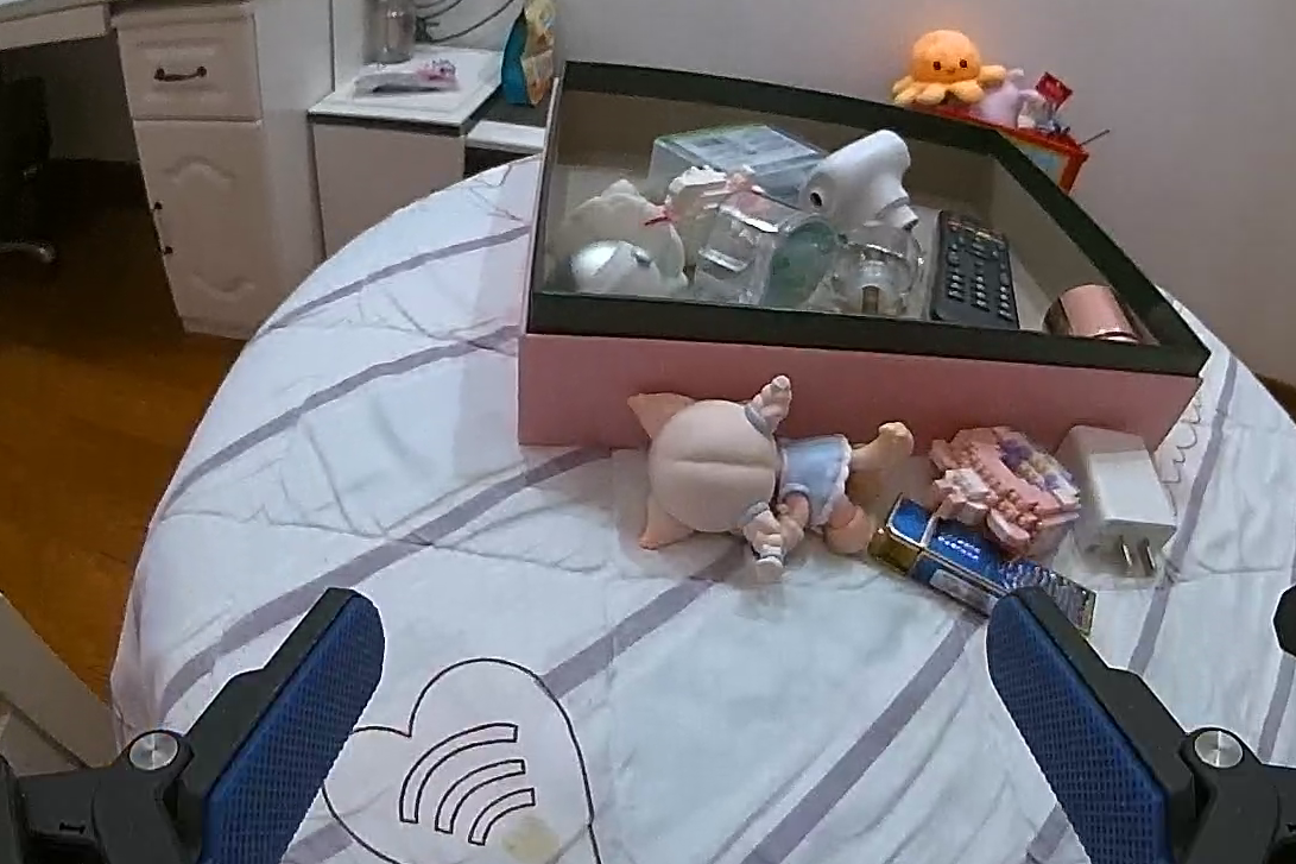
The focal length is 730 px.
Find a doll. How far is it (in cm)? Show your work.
Pixel: (719, 466)
Opposite edges: (768, 383), (781, 574)
Span in pixels = √((781 − 768)² + (574 − 383)²) = 191 px
Real span ≈ 5.5 cm
Distance = focal length × real span / span in pixels = 730 × 5.5 / 191 = 21.0 cm
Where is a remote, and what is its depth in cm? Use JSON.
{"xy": [977, 263], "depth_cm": 35.1}
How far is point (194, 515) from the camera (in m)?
0.190
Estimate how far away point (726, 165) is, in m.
0.345
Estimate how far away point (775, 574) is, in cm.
20.8
